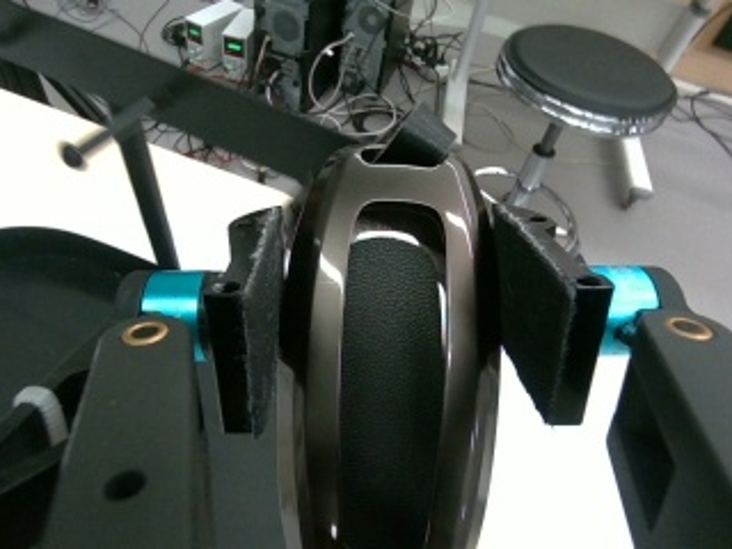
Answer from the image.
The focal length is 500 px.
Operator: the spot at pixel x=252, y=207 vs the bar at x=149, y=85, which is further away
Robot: The spot at pixel x=252, y=207
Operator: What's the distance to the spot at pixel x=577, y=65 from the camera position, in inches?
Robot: 34.8 in
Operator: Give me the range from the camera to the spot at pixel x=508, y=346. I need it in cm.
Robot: 10.1 cm
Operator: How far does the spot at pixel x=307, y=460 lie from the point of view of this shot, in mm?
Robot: 91 mm
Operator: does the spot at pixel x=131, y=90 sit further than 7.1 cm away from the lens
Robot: Yes
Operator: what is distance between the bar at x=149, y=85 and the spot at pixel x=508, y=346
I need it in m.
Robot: 0.138 m
